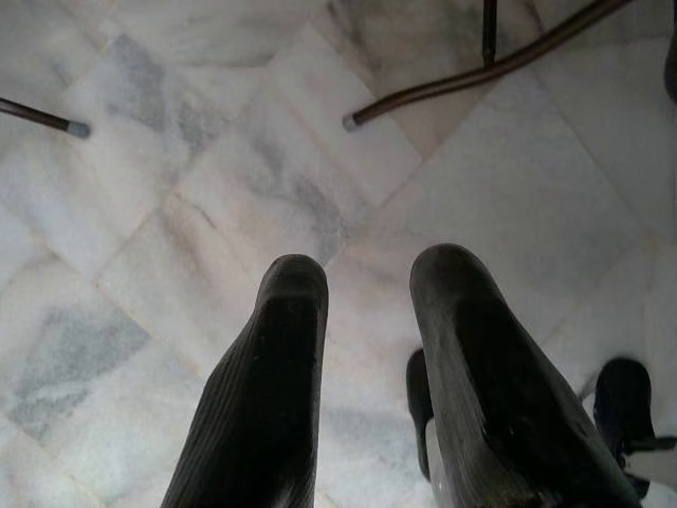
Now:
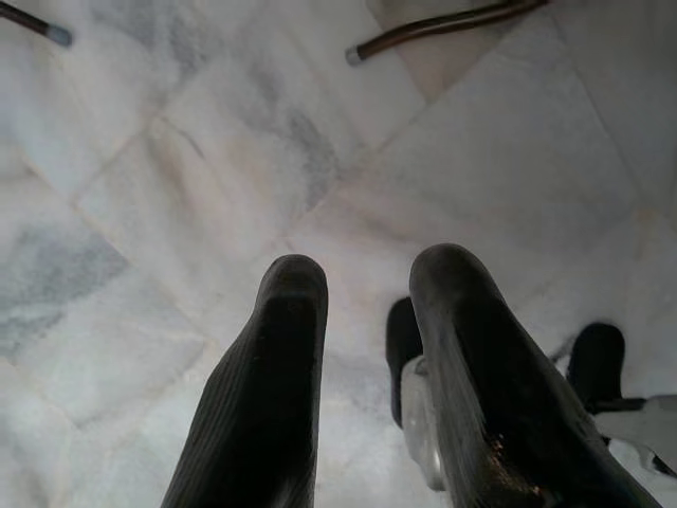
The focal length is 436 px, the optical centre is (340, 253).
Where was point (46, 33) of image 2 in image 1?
[66, 128]
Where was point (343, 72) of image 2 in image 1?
[341, 137]
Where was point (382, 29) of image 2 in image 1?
[375, 97]
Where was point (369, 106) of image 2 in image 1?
[369, 166]
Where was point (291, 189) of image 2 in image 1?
[301, 252]
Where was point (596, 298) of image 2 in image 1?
[612, 333]
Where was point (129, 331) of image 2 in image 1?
[153, 403]
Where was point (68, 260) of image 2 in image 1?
[92, 338]
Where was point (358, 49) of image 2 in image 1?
[354, 116]
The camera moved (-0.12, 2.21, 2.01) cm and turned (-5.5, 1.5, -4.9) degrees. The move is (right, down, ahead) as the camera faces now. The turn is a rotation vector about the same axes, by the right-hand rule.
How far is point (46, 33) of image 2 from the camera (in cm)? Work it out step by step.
Match in image 1: (66, 128)
Lens distortion: small
With the camera's turn undone = (66, 128) rotated by (5.5, -1.5, 4.9) degrees = (54, 54)
Shift in y = 54 − 33 = 21 px
Pixels from centre = 54 − 253 = -199 px
Depth = (focal length × move down − pixels from centre × move ahead) / shift = (436 × 2.21 − (-199) × 2.01) / 21 = (963.56 − (-399.99)) / 21 = 1363.55 / 21 = 64.9 cm
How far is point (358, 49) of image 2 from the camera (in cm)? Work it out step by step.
Match in image 1: (354, 116)
Lens distortion: small
With the camera's turn undone = (354, 116) rotated by (5.5, -1.5, 4.9) degrees = (357, 70)
Shift in y = 70 − 49 = 21 px
Pixels from centre = 70 − 253 = -183 px
Depth = (focal length × move down − pixels from centre × move ahead) / shift = (436 × 2.21 − (-183) × 2.01) / 21 = (963.56 − (-367.83)) / 21 = 1331.39 / 21 = 63.4 cm
